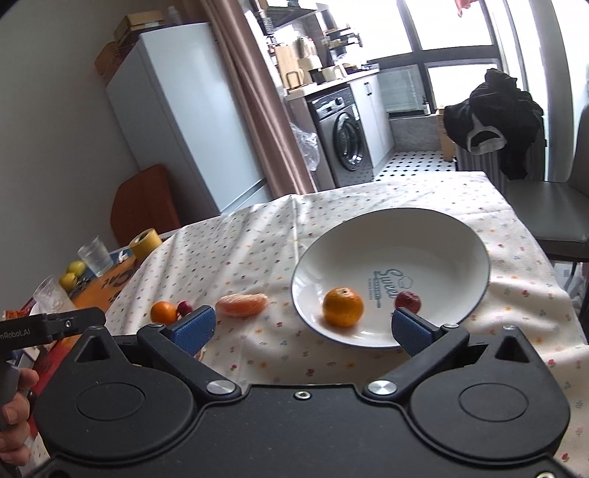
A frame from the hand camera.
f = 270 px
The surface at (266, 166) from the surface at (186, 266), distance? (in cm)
about 90.1 centimetres

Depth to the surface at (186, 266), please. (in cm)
about 49.4 centimetres

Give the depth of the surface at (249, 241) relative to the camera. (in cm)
about 47.6 centimetres

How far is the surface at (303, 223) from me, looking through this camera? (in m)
about 0.476 metres

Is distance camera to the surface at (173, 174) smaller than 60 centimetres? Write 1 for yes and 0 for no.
0

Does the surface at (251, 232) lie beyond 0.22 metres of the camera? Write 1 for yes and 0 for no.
1

